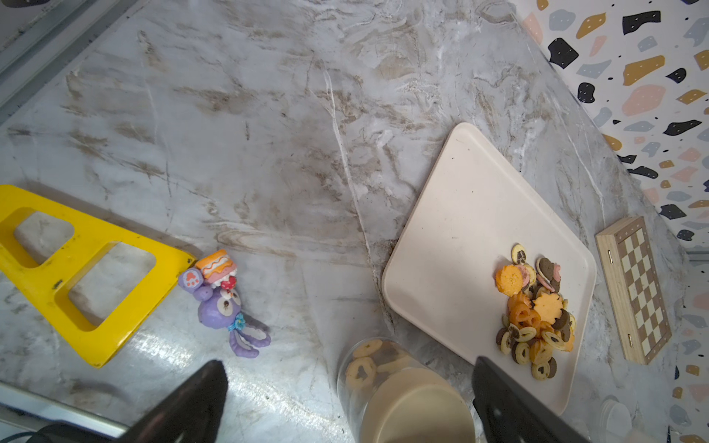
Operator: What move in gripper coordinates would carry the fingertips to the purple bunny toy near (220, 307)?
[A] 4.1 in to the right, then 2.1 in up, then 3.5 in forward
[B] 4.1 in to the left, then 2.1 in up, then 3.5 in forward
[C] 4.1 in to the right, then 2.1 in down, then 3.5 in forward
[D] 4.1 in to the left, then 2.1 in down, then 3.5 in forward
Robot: D
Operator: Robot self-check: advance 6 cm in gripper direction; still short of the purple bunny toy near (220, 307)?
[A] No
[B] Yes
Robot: B
